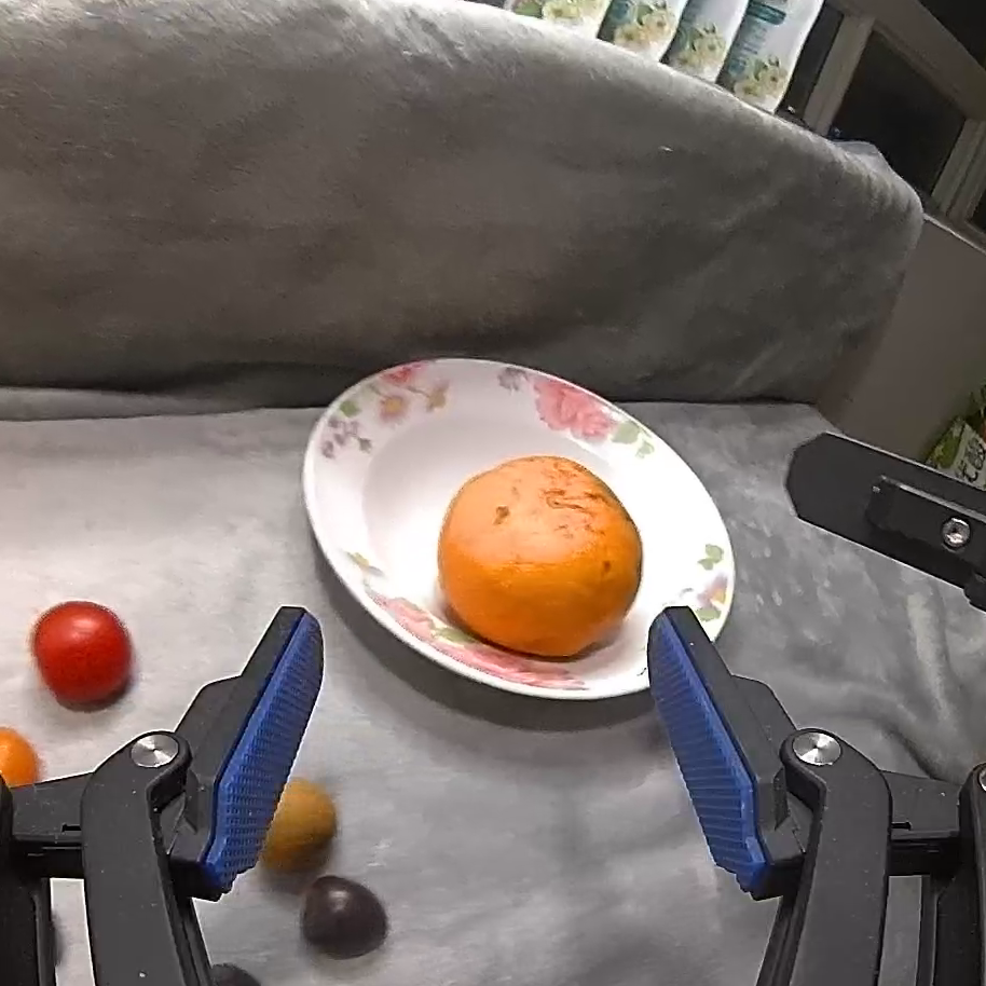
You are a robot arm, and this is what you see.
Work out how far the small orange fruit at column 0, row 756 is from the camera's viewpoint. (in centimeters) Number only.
13.0
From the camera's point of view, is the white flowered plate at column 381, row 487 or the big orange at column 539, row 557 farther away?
white flowered plate
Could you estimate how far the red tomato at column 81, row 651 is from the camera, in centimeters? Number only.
16.0
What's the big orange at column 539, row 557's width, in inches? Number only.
2.7
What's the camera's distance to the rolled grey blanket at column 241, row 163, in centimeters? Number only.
21.6
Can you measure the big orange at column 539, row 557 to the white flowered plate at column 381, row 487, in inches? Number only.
3.5
